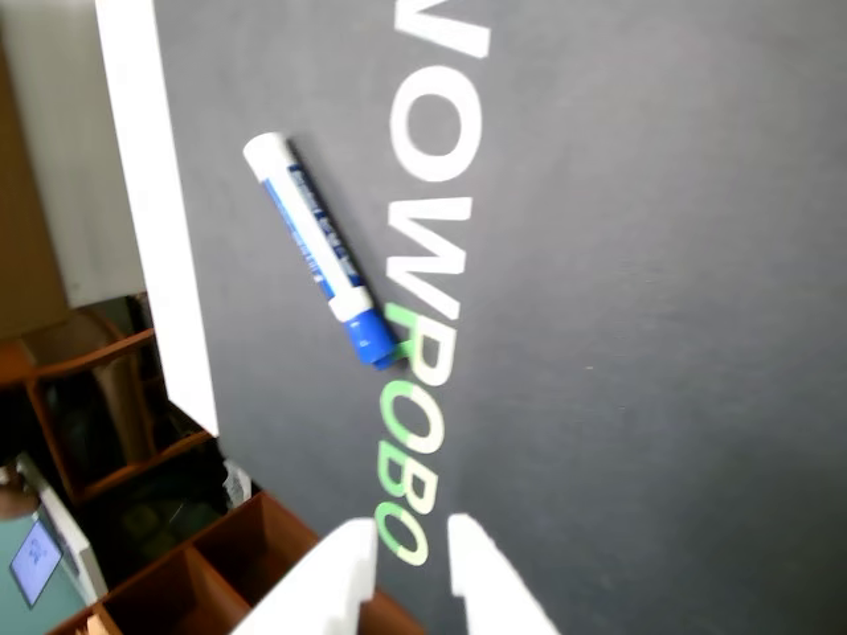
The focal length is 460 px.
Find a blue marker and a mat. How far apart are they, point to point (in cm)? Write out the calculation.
Blue marker: at (320, 250), depth ≈ 20.8 cm
Mat: at (635, 332), depth ≈ 14.8 cm
Difference across the image ≈ 12.0 cm
Depth difference = 20.8 − 14.8 = 6.0 cm
Straight-line distance = √(difference across the image² + depth difference²) = √(12.0² + 6.0²) = 13.4 cm
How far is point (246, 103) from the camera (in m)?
0.228
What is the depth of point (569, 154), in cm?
14.3
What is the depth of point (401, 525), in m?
0.263
